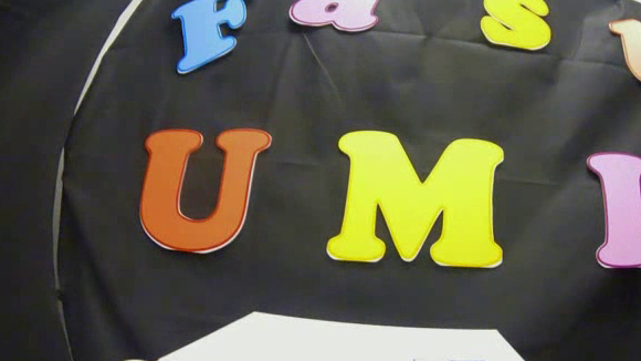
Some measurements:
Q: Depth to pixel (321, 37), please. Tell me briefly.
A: Somewhere near 79.7 cm.
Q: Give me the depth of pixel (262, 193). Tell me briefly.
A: Roughly 71.1 cm.
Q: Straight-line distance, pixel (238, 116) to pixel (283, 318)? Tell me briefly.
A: The distance is about 48.6 cm.
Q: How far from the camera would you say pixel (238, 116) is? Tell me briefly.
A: Approximately 77.0 cm.
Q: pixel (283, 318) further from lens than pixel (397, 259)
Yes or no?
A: No.
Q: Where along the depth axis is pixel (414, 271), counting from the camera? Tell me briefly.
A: It's about 62.5 cm away.
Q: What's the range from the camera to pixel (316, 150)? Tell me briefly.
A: The depth is 72.3 cm.
